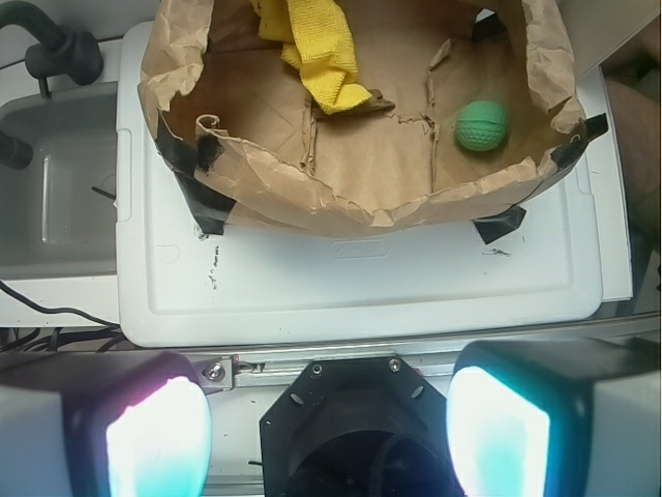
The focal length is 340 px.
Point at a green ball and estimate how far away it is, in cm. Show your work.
Position in the image: (482, 126)
Endpoints: (455, 126), (508, 126)
Apparent size = 508 − 455 = 53 px
Actual size ≈ 3.8 cm
Distance from the camera = focal length × actual size / apparent size = 340 × 3.8 / 53 = 24.4 cm
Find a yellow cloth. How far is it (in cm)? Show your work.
Position in the image: (316, 47)
Endpoints: (284, 60), (352, 37)
Apparent size = √((352 − 284)² + (60 − 37)²) = 72 px
Actual size ≈ 5.6 cm
Distance from the camera = focal length × actual size / apparent size = 340 × 5.6 / 72 = 26.4 cm
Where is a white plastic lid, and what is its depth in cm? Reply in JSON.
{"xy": [361, 280], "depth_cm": 28.3}
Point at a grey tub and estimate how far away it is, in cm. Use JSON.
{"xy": [62, 185], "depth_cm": 31.3}
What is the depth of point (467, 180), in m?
0.272
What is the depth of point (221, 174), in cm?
17.5
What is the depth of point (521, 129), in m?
0.227
